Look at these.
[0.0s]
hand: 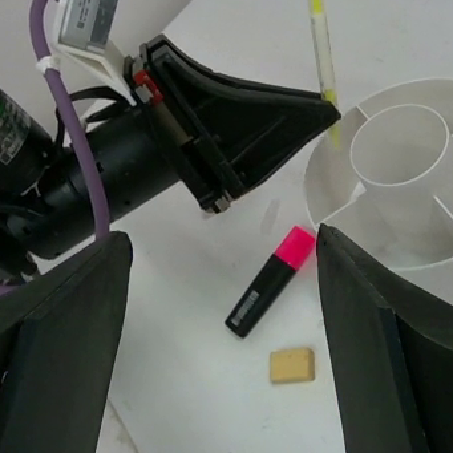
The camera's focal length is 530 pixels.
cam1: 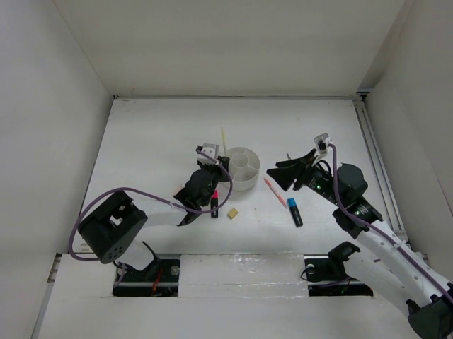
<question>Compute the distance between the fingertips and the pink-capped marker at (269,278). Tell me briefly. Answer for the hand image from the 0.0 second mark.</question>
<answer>About 302 millimetres.</answer>
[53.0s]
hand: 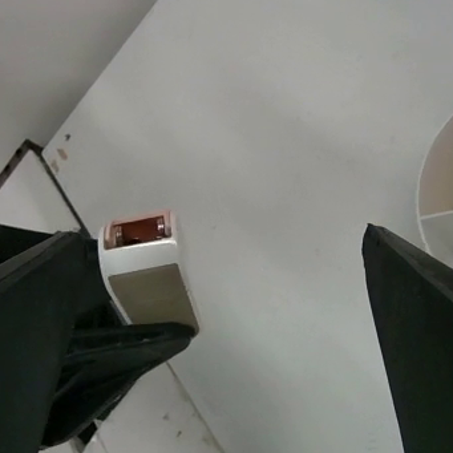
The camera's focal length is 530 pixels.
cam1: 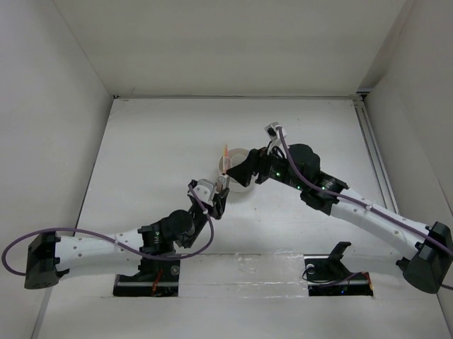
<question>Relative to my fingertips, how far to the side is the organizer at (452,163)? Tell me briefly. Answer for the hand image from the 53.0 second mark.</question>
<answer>Just about 132 millimetres to the right.</answer>
